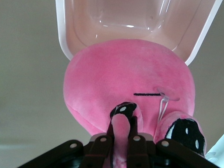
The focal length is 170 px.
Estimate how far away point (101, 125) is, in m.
0.177
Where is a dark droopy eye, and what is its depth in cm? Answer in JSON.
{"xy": [183, 131], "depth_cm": 15.1}
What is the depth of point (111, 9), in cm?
38.1
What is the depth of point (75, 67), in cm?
22.4
